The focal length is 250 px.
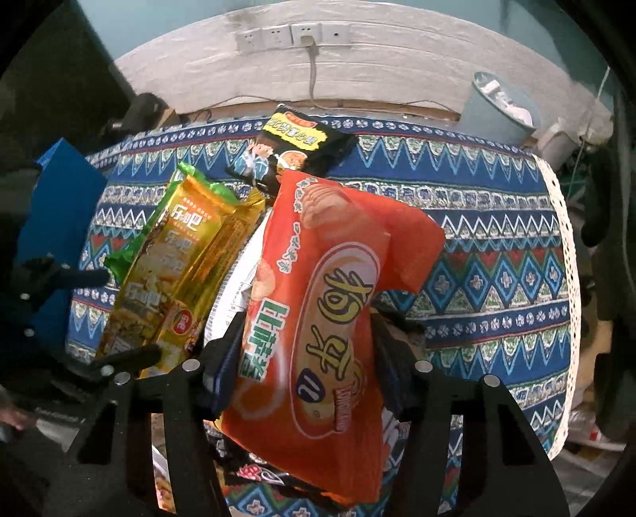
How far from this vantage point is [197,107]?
0.77m

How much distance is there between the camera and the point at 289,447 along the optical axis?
7.7 centimetres

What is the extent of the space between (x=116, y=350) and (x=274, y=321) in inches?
6.02

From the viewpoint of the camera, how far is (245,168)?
207 millimetres

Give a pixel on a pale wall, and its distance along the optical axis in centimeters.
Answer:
(397, 59), 52.3 centimeters

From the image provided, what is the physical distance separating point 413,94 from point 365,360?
870 mm

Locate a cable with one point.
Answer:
(312,75)

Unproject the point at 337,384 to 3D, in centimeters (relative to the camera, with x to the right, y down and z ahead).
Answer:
(1.2, 4.9, 8.6)

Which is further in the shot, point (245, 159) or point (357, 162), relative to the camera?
point (357, 162)

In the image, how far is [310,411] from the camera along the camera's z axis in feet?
0.27

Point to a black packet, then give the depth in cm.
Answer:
(294, 151), 19.0 cm

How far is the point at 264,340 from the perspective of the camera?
8.9cm

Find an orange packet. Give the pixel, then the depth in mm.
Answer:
(341, 247), 95 mm

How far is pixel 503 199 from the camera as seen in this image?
0.645ft

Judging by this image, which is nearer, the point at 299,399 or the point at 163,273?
the point at 299,399

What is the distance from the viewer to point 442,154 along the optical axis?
0.692ft

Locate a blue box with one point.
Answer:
(59, 198)

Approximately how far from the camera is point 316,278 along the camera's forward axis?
0.09 m

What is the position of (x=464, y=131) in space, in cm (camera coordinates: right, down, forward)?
(47.3, -38.2, 55.8)

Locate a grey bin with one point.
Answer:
(496, 107)

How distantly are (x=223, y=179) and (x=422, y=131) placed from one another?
219 mm

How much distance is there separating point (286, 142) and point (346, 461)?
0.22 metres

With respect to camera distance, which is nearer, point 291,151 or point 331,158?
point 291,151
